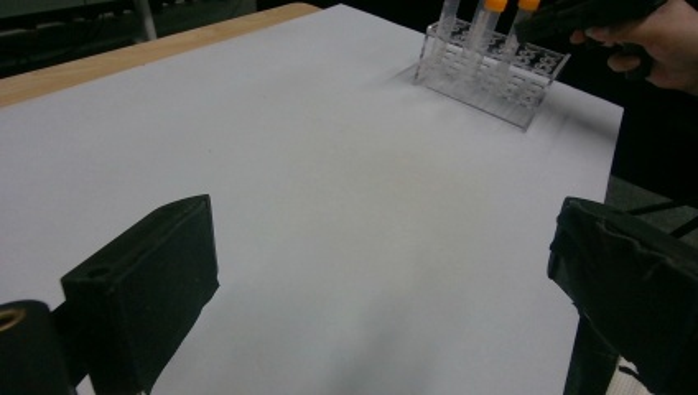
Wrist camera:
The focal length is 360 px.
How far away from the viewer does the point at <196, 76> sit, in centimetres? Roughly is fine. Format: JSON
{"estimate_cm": 42}
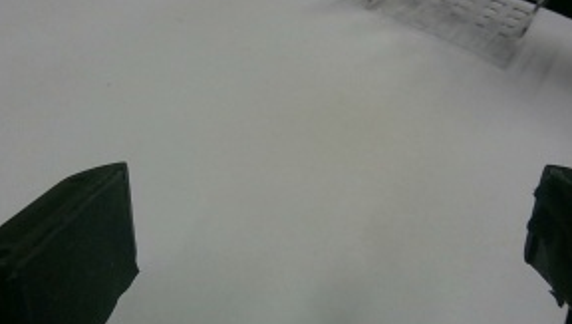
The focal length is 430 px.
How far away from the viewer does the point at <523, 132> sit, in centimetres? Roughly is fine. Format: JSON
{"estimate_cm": 34}
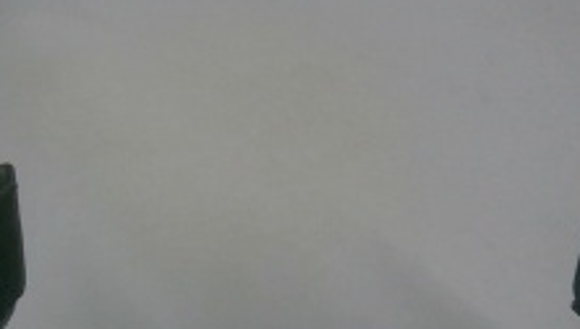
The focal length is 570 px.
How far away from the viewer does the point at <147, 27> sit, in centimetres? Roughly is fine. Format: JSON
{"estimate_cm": 27}
